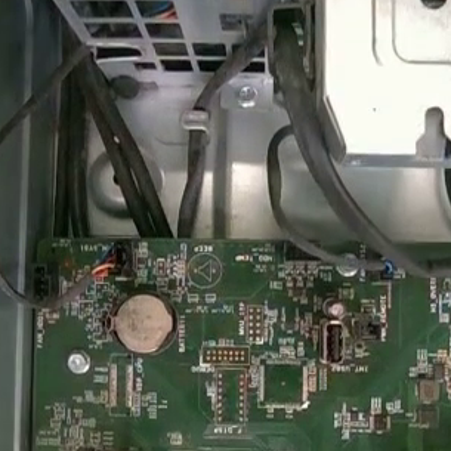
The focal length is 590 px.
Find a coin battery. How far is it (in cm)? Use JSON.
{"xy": [144, 321], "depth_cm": 20.1}
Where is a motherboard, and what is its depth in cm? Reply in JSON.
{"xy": [422, 385], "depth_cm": 20.5}
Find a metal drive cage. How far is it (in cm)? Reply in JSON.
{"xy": [429, 45], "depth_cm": 12.8}
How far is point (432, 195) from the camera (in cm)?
22.3
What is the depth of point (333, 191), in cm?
14.9
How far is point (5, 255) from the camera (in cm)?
18.9
